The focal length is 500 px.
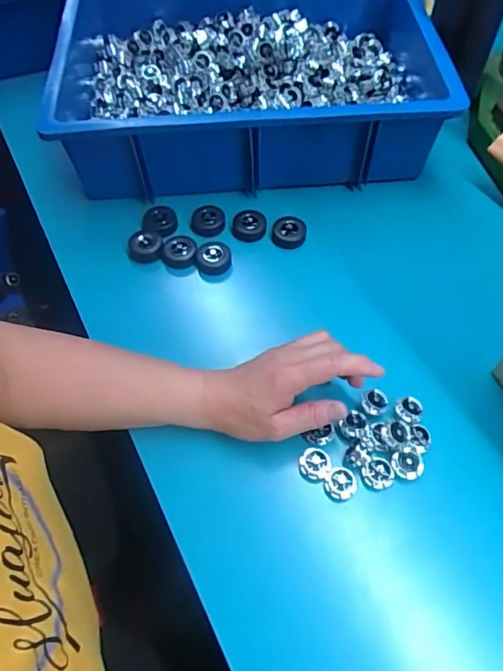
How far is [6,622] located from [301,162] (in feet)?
1.70

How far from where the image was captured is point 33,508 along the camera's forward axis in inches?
13.17

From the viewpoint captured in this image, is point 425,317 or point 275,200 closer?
point 425,317

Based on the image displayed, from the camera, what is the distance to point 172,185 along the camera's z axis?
625 mm

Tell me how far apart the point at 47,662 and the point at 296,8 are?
805 millimetres

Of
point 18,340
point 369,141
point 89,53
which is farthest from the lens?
point 89,53

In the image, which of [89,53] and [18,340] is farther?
[89,53]

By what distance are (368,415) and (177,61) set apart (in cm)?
61.7

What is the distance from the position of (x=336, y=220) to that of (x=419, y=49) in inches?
11.57

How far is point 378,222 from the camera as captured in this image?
615 mm

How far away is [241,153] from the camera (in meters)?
0.58

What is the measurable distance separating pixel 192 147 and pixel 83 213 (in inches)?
7.78

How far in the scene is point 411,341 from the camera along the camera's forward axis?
22.10 inches

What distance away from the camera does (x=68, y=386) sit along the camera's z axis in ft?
1.41

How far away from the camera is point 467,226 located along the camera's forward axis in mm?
580

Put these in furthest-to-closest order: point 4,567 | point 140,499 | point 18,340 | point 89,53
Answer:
point 89,53
point 140,499
point 18,340
point 4,567

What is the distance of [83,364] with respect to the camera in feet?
1.42

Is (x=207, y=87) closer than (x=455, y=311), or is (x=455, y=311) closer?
(x=455, y=311)

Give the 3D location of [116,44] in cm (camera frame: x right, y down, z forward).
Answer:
(-21.4, -45.9, 78.9)

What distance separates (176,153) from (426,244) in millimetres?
312

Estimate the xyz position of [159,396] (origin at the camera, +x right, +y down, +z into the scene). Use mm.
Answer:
(-79, 52, 429)

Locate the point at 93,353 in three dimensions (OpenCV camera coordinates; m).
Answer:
(-0.140, 0.016, 0.442)

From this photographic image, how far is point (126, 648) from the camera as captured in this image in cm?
56.3
